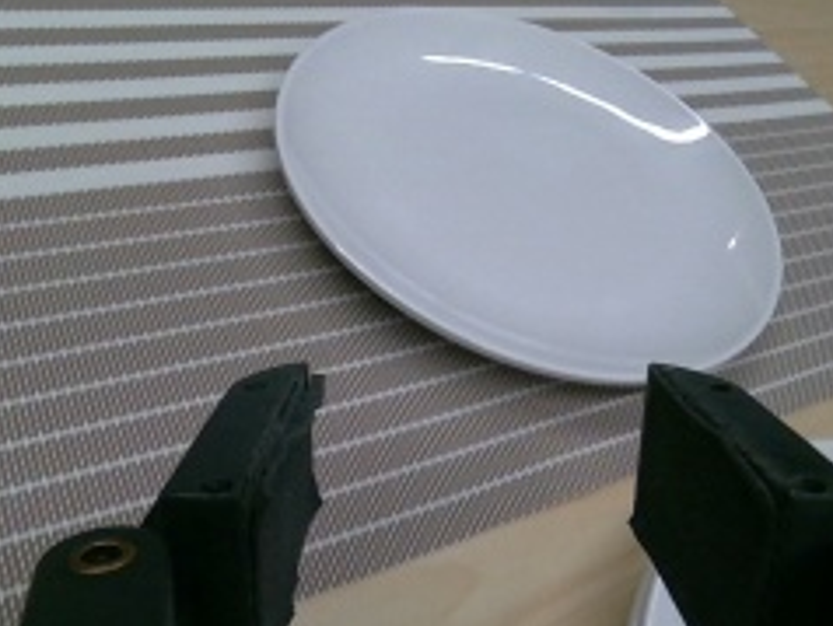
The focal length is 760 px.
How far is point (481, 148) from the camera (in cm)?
31.1
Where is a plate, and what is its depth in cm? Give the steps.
Location: (523, 190)
Opposite edges: (289, 78), (768, 317)
Size in pixels = sqrt((768 - 289)**2 + (317 - 78)**2) = 535 px
True size ~ 19.7 cm
Distance = focal length * true size / size in pixels = 760 * 19.7 / 535 = 28.0 cm
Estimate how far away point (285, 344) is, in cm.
23.3
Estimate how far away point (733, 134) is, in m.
0.380
